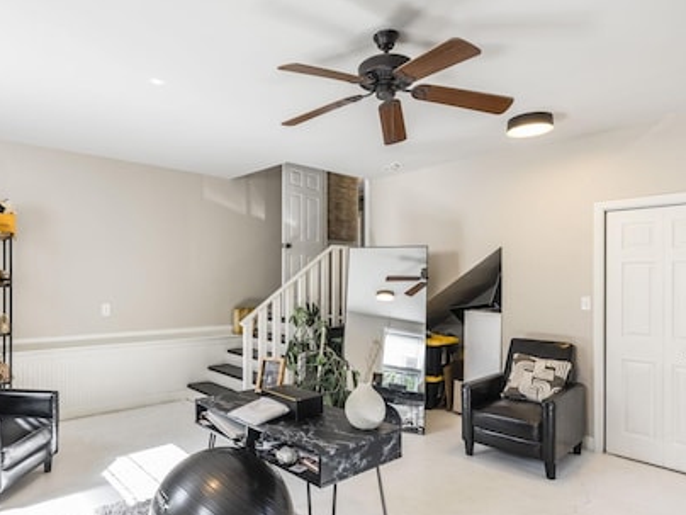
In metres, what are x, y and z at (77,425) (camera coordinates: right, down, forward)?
(-2.42, 1.53, 3.99)

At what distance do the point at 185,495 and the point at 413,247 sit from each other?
3.33 metres

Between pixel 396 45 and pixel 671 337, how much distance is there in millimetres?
2963

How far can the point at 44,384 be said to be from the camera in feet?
13.2

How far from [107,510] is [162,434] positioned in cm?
141

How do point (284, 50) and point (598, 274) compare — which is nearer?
point (284, 50)

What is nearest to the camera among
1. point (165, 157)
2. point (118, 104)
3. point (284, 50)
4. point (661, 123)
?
point (284, 50)

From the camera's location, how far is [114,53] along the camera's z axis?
99.9 inches

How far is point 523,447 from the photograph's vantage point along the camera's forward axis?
3.52m

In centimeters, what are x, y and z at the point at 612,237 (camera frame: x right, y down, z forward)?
(207, -14, 410)

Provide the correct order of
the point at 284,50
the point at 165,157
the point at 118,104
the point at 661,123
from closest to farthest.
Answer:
1. the point at 284,50
2. the point at 118,104
3. the point at 661,123
4. the point at 165,157

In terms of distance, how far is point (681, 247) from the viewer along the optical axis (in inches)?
150

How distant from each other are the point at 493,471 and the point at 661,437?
4.35ft

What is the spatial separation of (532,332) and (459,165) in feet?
5.70

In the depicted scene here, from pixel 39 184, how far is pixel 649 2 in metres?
4.49

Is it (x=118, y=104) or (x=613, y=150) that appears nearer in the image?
(x=118, y=104)

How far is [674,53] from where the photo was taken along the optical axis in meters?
2.86

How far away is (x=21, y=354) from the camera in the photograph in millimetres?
3913

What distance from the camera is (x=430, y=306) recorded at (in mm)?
5256

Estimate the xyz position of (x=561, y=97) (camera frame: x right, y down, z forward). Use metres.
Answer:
(1.39, -1.02, 3.43)

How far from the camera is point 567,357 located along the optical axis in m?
4.08

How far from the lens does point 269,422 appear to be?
79.5 inches

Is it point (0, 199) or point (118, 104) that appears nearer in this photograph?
point (118, 104)
